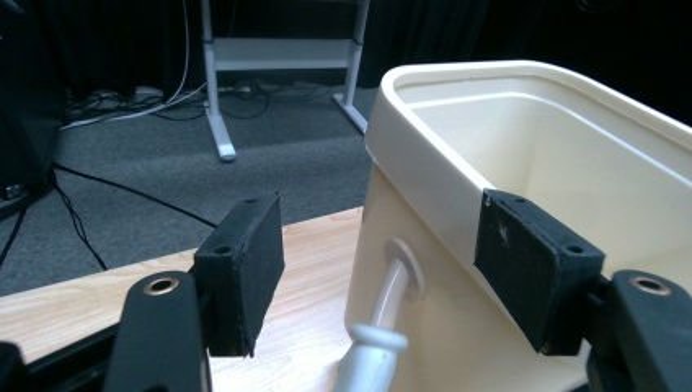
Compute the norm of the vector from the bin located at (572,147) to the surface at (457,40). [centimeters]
About 242.7 cm apart.
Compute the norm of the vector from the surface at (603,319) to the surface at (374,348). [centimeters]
About 11.3 cm apart.
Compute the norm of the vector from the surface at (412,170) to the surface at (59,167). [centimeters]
About 164.5 cm apart.
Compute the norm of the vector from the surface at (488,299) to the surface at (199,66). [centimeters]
About 192.6 cm apart.
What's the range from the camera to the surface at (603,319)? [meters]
About 0.065 m.
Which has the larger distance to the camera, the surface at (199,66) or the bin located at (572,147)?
The surface at (199,66) is further.
